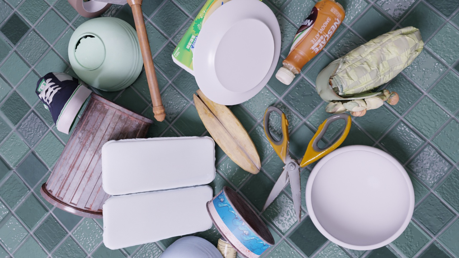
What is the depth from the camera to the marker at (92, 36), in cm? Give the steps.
Edges: (83, 36), (135, 35)
True size parallel to the image plane ≈ 10.9 cm
Size in pixels = √((135 - 83)² + (36 - 35)²) = 52 px
Focal length ≈ 330 px
Distance from the camera = focal length · true size / size in pixels = 330 · 10.9 / 52 = 69.2 cm
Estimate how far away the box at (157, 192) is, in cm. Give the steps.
Edges: (102, 175), (215, 175)
True size parallel to the image plane ≈ 20.1 cm
Size in pixels = 215 - 102 = 113 px
Distance from the camera = focal length · true size / size in pixels = 330 · 20.1 / 113 = 58.7 cm
